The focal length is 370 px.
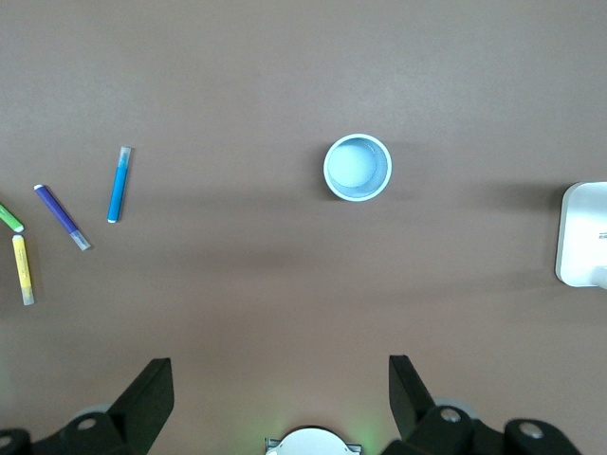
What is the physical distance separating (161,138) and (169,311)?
0.306 metres

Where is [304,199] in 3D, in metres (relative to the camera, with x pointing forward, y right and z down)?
(0.601, -0.001, -0.048)

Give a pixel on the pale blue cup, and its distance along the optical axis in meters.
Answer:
(358, 169), 0.576 meters

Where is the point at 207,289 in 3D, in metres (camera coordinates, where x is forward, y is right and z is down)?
(0.651, -0.175, 0.108)

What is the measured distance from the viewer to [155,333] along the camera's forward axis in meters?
0.679

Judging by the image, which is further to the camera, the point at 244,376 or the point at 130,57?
the point at 244,376

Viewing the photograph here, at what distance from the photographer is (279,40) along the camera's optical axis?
0.547m

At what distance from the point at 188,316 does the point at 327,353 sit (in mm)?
262

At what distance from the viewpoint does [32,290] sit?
0.674 m

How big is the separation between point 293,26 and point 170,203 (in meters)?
0.341

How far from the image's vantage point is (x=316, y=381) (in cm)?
68.0

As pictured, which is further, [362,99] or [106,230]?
[106,230]

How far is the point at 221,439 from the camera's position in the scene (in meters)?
0.727

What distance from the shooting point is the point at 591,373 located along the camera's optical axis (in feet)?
2.094

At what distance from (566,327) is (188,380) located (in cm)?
68.7

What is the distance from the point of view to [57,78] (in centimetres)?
58.1

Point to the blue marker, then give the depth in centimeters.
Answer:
(119, 184), 60.6 centimeters

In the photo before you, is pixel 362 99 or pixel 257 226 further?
pixel 257 226

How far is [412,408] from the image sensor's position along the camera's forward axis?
115 millimetres
